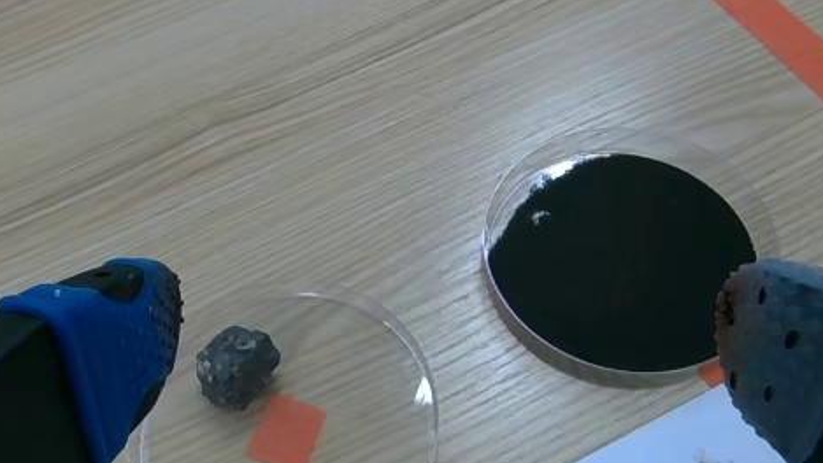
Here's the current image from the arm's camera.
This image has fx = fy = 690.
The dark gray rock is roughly 1 in across.
